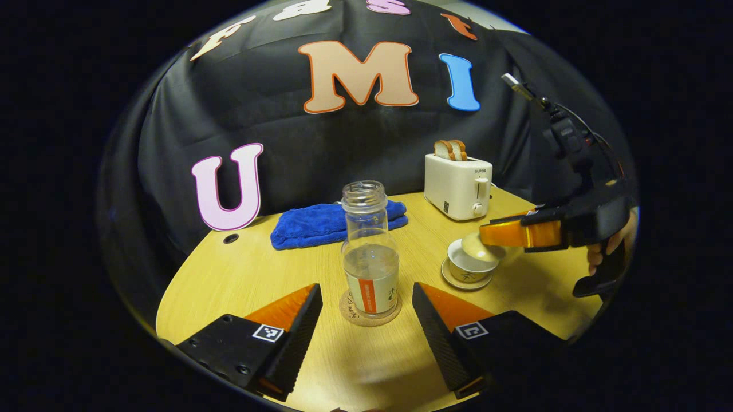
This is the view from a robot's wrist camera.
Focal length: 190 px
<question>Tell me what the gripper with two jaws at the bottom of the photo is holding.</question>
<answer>Nothing; its jaws are open.</answer>
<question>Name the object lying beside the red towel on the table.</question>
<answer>The towel is blue, not red; a clear bottle is by it.</answer>
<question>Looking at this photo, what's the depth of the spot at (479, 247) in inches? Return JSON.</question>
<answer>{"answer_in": 9}</answer>
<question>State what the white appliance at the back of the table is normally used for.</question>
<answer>Toasting bread.</answer>
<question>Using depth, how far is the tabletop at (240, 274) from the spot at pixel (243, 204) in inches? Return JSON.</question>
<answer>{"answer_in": 11}</answer>
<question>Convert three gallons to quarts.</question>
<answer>12 quarts.</answer>
